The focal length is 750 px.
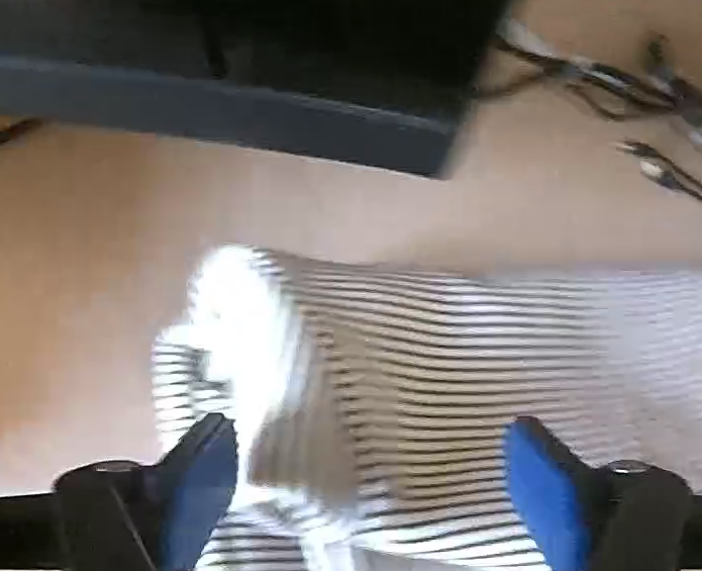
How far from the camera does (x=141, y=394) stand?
0.223 meters

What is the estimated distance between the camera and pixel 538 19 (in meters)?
0.429

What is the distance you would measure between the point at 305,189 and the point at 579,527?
0.724 feet

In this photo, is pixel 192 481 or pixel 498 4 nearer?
pixel 192 481

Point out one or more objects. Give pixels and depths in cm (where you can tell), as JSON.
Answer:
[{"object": "striped garment", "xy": [518, 351]}, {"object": "tabletop", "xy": [13, 310], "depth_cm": 22.5}]

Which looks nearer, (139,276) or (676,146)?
(139,276)

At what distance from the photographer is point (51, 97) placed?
0.534 feet

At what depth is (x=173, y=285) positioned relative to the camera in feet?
0.826

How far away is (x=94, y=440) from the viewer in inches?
8.23

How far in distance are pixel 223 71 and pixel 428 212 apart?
15.7 cm

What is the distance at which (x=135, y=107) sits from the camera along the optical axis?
16.9 cm

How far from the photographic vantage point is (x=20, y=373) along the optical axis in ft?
0.700

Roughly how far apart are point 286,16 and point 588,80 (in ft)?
1.027

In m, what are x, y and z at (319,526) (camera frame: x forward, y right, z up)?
(0.148, -0.006, -0.049)

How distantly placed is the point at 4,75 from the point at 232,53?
0.054 metres

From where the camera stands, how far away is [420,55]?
0.176 meters

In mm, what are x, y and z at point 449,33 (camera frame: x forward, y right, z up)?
(174, 24, 60)

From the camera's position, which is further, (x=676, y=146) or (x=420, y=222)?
(x=676, y=146)
